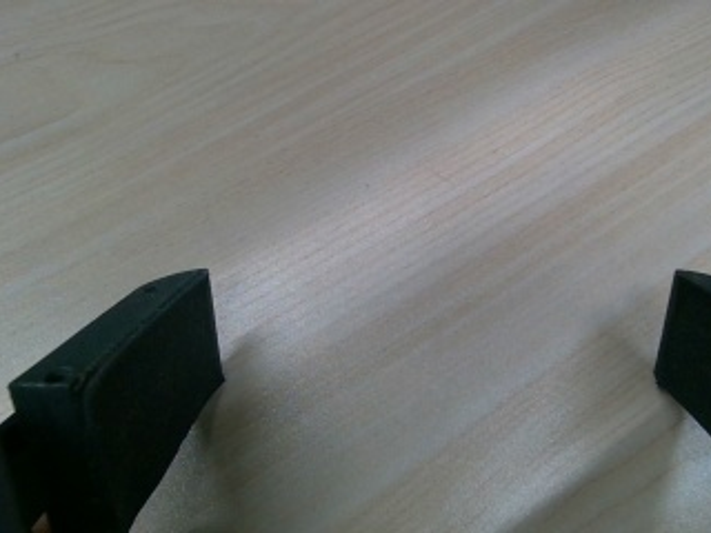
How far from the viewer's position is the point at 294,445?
0.317 ft

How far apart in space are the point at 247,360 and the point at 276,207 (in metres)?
0.04

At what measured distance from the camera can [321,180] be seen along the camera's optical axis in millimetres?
124

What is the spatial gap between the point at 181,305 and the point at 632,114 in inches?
4.87

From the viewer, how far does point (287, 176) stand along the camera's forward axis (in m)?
0.12

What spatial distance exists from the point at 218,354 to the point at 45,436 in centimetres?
3.8

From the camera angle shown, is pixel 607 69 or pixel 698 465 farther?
pixel 607 69

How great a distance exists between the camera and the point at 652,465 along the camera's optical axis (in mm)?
89

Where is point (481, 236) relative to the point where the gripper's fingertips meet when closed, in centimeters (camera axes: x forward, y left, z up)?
(0.1, -1.1, 1.5)

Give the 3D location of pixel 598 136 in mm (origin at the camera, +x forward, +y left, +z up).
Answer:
(124, -65, 35)

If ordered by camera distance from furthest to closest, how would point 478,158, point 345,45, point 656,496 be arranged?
point 345,45 → point 478,158 → point 656,496

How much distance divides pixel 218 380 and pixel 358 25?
113 mm

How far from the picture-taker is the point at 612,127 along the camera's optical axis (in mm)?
125

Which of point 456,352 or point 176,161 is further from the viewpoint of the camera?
point 176,161

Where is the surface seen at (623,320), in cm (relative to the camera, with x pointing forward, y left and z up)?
(10.1, -5.9, -1.2)

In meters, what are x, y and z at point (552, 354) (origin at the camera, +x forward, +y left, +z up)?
(0.100, -0.042, -0.019)

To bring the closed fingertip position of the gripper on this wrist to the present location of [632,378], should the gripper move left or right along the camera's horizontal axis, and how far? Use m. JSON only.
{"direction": "right", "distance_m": 0.039}

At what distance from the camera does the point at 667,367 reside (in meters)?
0.09

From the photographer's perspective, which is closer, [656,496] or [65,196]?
[656,496]

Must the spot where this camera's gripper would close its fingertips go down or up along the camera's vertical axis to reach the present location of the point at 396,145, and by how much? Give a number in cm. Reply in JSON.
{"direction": "up", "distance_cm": 4.0}

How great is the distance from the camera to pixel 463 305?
0.11m

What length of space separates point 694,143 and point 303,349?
11.4 centimetres

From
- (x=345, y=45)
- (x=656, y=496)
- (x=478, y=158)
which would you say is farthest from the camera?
(x=345, y=45)

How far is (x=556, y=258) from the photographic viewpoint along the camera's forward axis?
0.11 meters

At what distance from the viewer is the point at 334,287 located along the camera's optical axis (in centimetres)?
11.1

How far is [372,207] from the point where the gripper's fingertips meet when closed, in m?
0.03

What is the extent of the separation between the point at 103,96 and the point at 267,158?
5.4 cm
